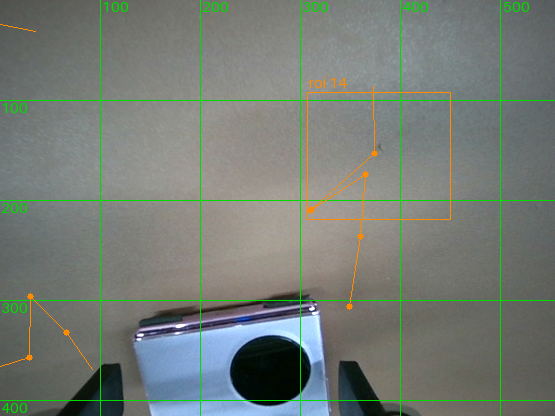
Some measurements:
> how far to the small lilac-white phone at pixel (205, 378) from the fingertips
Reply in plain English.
Straight-line range from the fingertips to the small lilac-white phone at pixel (205, 378): 1.9 cm.
